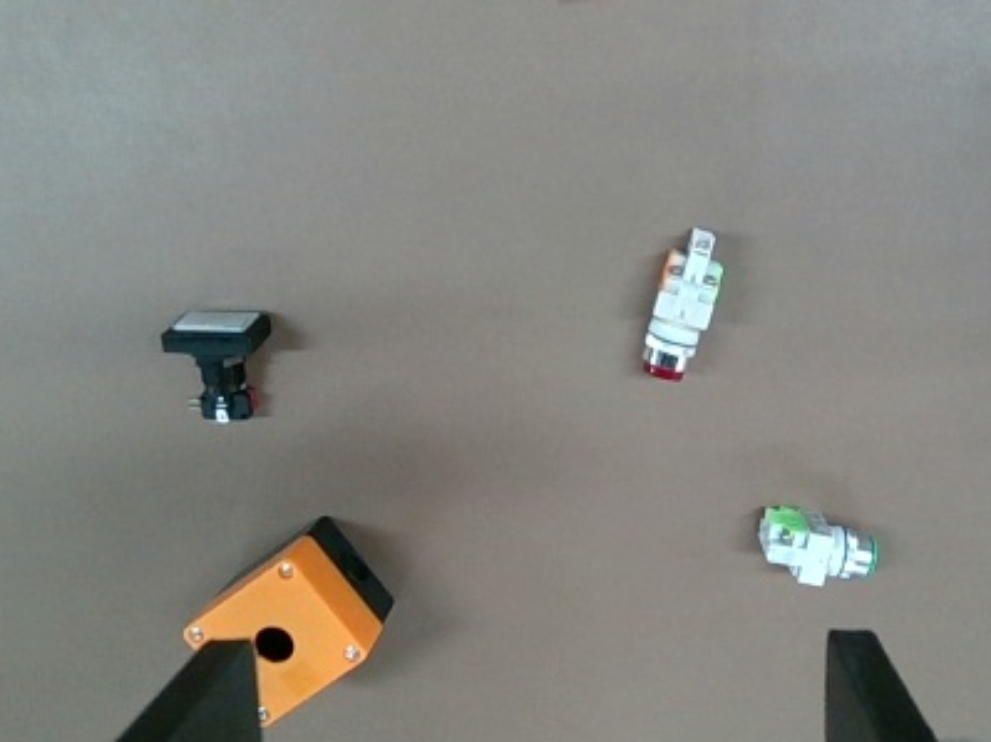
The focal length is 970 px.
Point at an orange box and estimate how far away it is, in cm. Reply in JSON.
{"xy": [291, 621], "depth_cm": 51.3}
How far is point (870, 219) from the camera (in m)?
0.535
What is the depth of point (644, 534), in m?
0.570
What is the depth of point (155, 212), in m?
0.543
